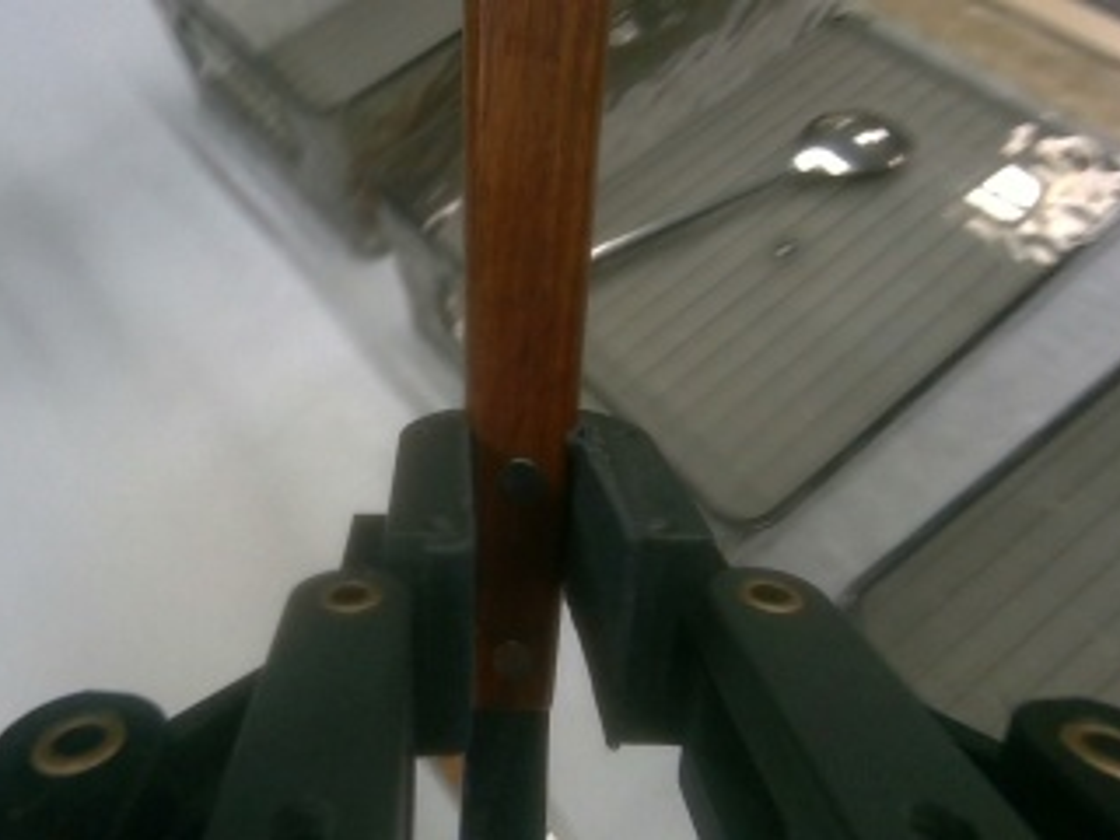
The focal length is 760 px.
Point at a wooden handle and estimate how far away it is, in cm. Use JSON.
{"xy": [537, 40], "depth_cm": 7.4}
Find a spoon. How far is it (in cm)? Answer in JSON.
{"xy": [852, 145], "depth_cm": 30.7}
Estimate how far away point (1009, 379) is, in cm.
25.8
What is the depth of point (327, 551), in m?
0.258
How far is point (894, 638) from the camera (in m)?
0.225
